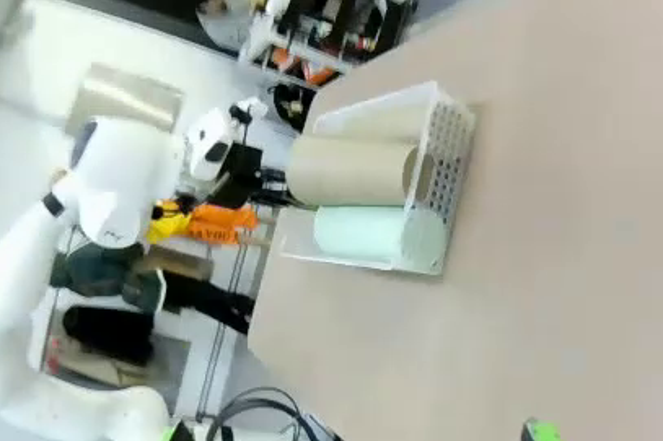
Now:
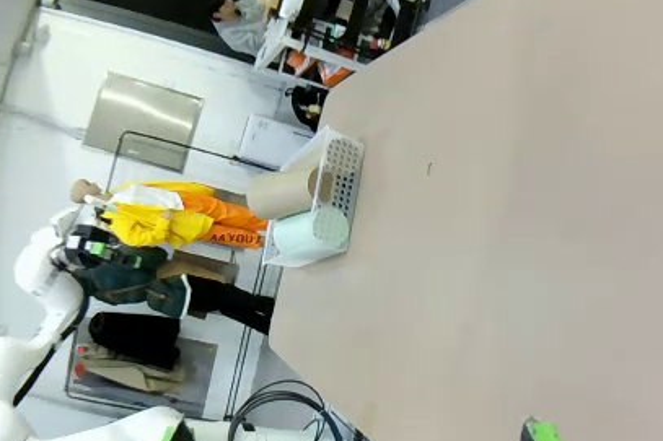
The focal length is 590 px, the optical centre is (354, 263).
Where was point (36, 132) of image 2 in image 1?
[17, 120]
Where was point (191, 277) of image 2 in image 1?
[167, 272]
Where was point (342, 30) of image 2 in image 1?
[329, 28]
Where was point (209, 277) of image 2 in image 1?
[184, 273]
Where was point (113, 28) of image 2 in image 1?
[98, 18]
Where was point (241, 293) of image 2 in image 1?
[216, 290]
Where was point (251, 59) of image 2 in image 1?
[235, 54]
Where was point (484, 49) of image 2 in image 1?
[481, 59]
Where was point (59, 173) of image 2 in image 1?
[38, 162]
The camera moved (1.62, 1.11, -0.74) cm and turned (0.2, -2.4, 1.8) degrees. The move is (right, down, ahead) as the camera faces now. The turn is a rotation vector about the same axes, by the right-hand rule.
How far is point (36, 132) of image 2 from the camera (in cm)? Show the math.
In image 1: (17, 120)
Lens distortion: too large to triangulate
Depth by eye ≈ 391.7 cm
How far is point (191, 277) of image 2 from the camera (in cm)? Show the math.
In image 1: (167, 272)
Lens distortion: small
Without the rotation = (167, 272) rotated by (-0.2, 2.4, -1.8) degrees = (194, 279)
Disparity in x = 194 − 191 = 3 px, too small to triangulate
Depth by eye ≈ 375.9 cm
